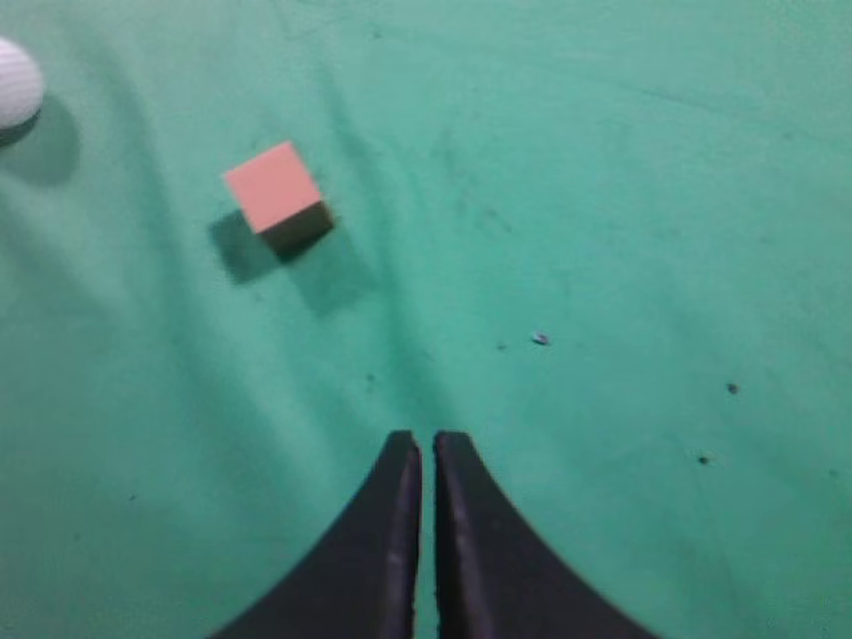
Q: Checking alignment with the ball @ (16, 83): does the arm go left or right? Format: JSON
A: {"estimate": "left"}
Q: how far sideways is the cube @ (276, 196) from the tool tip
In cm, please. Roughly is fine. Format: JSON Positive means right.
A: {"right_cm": -6}
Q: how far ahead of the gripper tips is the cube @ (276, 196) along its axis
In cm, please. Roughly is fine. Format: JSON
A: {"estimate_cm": 16}
